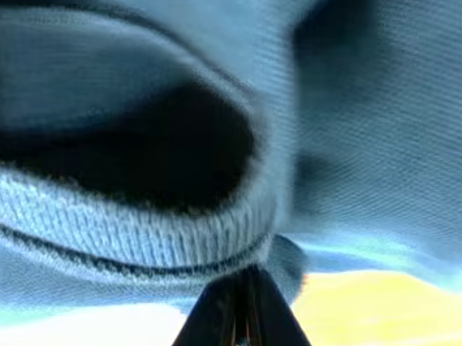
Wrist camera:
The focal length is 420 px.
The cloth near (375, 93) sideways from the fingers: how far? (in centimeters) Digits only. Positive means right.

2.9

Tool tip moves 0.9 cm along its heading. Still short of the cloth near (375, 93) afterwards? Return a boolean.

true

